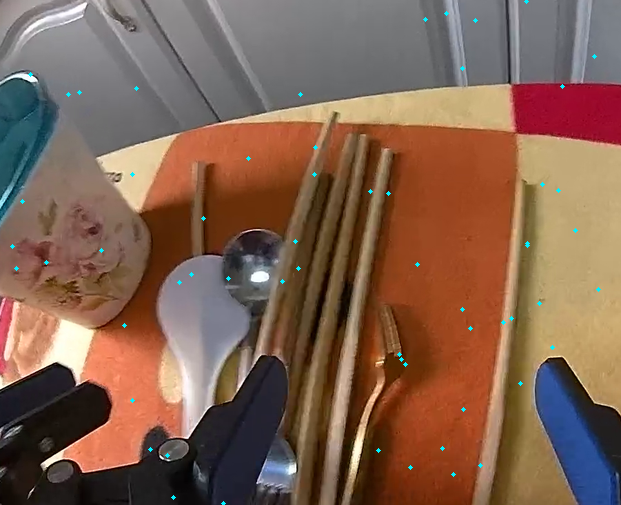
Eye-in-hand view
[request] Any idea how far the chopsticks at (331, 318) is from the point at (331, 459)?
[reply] 0.065m.
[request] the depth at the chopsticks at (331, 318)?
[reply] 0.198m.
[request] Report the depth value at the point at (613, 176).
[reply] 0.178m.
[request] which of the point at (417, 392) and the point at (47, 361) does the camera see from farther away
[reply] The point at (47, 361).
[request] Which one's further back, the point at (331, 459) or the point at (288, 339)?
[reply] The point at (288, 339).
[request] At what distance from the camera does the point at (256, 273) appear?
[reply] 0.215m.
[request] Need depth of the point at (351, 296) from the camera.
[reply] 0.204m.
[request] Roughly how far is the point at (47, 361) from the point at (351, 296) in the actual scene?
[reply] 0.248m.
